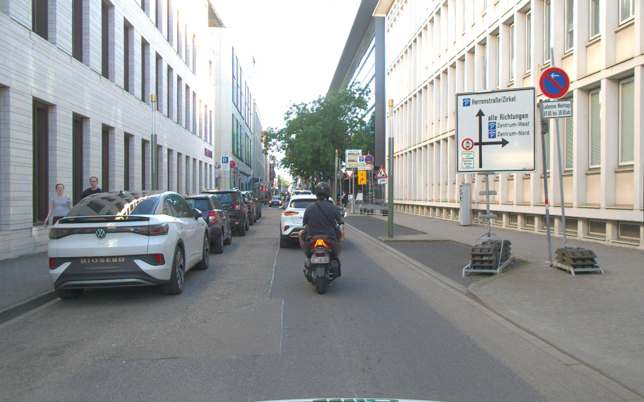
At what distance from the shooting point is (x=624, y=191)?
12808mm

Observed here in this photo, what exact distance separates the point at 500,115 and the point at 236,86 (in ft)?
180

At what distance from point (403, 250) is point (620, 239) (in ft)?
17.5

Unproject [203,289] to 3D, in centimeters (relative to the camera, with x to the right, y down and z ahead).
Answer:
(-202, 143, 887)

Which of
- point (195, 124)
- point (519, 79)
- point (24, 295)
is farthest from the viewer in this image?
point (195, 124)

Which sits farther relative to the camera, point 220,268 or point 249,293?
point 220,268

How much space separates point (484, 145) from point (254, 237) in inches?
385

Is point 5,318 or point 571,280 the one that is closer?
point 5,318

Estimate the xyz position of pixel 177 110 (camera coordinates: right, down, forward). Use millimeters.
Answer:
(-8139, -4527, 29520)

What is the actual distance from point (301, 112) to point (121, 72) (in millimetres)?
39534

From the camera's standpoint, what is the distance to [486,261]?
10.5 m

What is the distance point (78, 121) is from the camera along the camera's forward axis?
16604 mm

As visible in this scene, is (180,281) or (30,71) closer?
(180,281)

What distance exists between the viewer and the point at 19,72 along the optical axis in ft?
40.2

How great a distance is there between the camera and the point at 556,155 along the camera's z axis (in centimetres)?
1571

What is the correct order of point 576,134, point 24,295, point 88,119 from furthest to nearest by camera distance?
point 88,119
point 576,134
point 24,295

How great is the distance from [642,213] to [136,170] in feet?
57.7

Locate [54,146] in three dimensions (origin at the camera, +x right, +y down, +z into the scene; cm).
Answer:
(-718, -129, 1428)

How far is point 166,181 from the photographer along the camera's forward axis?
1057 inches

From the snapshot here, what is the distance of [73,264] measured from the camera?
25.4ft

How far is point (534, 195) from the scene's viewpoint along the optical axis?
16883 millimetres

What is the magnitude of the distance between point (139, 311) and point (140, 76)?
16.9 metres

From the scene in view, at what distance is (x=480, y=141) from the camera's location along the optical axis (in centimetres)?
1115
